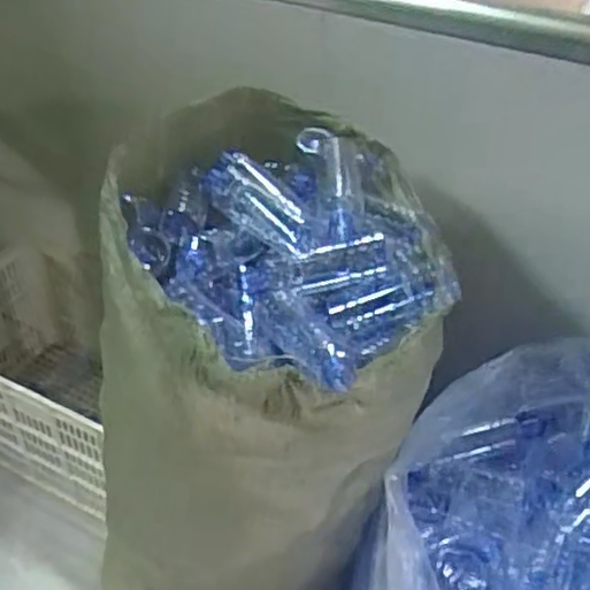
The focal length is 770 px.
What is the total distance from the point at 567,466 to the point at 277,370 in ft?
1.688

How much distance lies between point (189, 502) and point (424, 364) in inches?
18.20

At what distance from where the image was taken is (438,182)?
60.39 inches

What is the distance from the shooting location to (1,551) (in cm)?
159.1

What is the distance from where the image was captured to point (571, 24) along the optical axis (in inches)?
40.84

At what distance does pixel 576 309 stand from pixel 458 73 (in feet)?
1.430

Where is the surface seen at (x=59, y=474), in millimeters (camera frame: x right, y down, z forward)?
(-513, 390, 1621)

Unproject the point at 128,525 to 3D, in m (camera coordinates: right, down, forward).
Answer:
(-0.285, 0.393, 1.276)

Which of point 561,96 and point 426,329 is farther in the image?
point 561,96

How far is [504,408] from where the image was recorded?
115.4 centimetres

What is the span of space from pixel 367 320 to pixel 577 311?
54.0 cm

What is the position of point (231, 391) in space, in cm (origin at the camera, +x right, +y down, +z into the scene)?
(-6.8, 10.4, 81.7)

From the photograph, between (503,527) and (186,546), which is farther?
(186,546)

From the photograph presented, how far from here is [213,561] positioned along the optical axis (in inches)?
46.57

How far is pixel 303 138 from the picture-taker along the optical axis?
1.113 m

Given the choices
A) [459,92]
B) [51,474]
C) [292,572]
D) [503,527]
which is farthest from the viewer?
[51,474]

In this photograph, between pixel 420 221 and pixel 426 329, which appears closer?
pixel 426 329

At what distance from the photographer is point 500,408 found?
3.788ft

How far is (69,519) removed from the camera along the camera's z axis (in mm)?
1656

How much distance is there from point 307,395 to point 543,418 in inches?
18.58

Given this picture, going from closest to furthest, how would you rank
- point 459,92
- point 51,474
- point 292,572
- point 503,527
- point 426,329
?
point 426,329 → point 503,527 → point 292,572 → point 459,92 → point 51,474

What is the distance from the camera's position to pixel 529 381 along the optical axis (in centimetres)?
117.1

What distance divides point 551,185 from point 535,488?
0.544 meters
